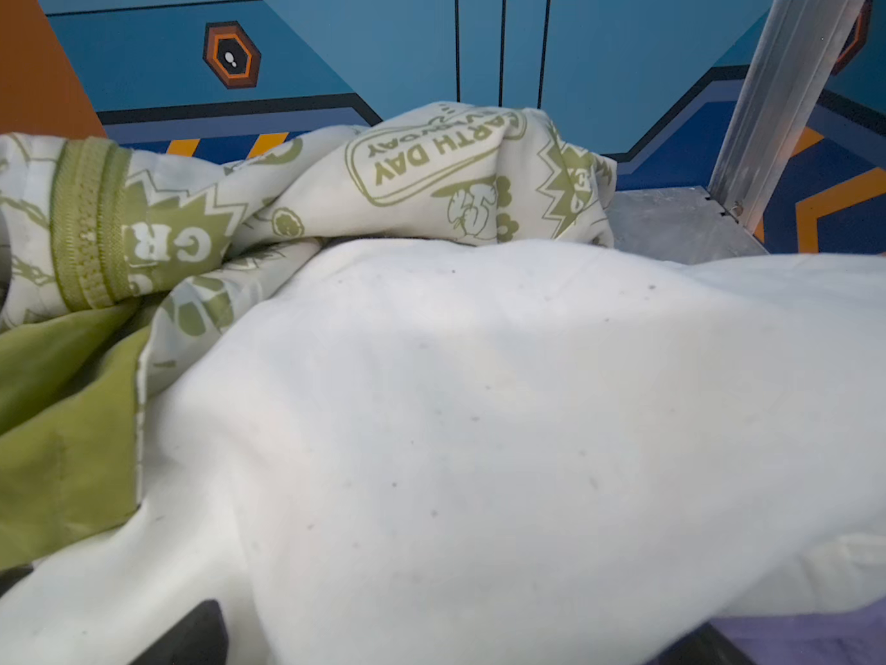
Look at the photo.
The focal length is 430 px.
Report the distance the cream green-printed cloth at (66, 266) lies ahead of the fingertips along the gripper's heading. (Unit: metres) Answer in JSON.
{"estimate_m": 0.058}

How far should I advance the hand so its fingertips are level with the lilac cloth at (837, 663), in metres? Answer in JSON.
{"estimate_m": 0.019}

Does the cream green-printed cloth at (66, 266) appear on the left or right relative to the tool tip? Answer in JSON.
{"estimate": "left"}

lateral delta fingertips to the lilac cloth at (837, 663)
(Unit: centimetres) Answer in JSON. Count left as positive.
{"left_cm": -12.4}

